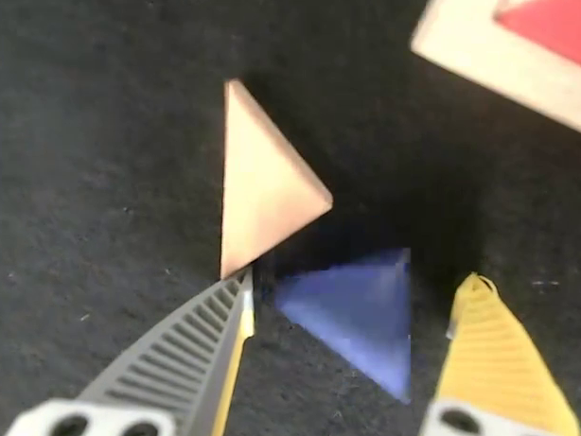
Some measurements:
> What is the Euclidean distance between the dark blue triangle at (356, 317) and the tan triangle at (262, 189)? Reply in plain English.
Straight-line distance, the dark blue triangle at (356, 317) to the tan triangle at (262, 189): 41 mm.
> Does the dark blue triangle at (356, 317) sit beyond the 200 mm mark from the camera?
no
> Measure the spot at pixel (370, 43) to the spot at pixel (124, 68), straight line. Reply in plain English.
The 3D distance between the spot at pixel (370, 43) and the spot at pixel (124, 68) comes to 53 mm.
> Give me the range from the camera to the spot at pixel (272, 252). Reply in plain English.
In camera coordinates, the spot at pixel (272, 252) has a depth of 115 mm.
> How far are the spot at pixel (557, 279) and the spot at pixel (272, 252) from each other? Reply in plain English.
The spot at pixel (272, 252) lies at a distance from the spot at pixel (557, 279) of about 74 mm.
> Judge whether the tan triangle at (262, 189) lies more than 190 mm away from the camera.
no
